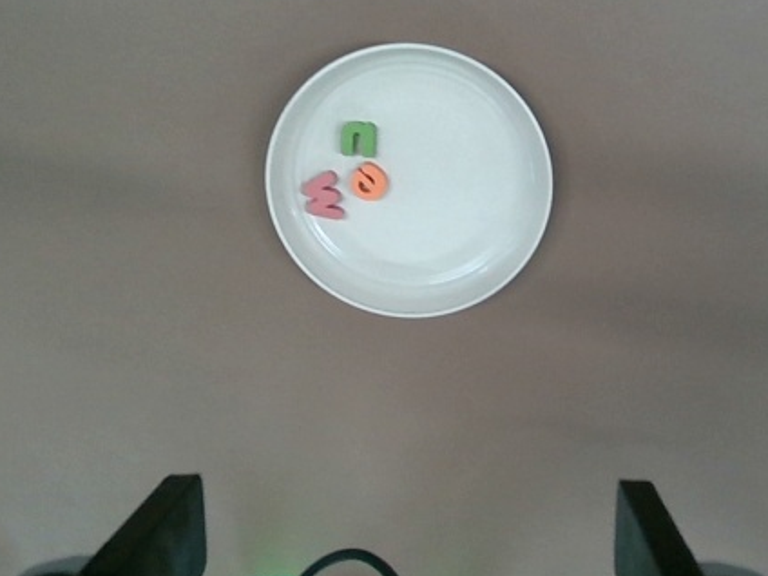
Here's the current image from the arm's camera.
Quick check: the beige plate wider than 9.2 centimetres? yes
